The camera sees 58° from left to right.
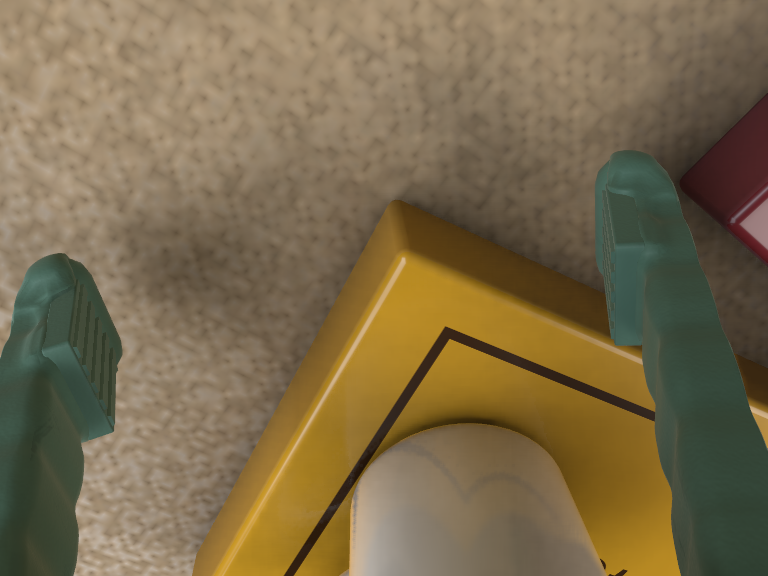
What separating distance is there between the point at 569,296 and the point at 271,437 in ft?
0.33

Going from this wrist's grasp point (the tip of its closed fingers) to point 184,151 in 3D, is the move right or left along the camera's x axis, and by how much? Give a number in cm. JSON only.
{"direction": "left", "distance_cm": 4.3}

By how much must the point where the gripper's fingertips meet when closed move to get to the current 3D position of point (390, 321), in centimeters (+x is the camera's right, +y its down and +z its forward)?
(1.1, 1.6, -0.7)

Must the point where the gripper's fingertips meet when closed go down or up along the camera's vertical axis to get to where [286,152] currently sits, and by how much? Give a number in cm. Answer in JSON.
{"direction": "up", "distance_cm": 2.8}

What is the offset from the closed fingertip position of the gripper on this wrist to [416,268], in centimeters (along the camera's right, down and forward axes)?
(1.7, 0.3, -1.4)

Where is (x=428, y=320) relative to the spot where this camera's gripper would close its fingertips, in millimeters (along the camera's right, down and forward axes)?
(20, 16, -6)

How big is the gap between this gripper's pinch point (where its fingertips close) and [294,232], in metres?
0.03

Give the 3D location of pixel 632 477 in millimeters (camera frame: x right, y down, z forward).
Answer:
(73, 56, 202)

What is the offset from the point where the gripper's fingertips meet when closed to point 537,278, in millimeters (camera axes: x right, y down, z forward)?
(52, 5, 13)

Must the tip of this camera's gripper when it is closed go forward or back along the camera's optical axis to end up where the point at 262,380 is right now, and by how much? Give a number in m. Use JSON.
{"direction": "forward", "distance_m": 0.043}

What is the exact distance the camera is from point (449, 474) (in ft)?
0.55

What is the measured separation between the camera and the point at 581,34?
0.17 metres

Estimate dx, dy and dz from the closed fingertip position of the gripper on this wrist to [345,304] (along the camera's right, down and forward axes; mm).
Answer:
(-1, 12, 14)

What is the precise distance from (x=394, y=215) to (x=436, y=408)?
5.3cm

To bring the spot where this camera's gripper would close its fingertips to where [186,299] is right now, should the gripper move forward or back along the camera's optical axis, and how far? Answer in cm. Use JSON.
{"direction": "forward", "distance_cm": 2.6}

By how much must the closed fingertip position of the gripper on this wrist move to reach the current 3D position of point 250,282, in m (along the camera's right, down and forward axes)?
(-0.030, 0.006, 0.025)

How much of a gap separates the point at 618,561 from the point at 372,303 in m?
0.13

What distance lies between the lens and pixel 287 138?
181 mm

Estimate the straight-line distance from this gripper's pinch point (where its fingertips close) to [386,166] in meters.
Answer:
0.03

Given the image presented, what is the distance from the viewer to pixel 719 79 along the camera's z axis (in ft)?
0.59
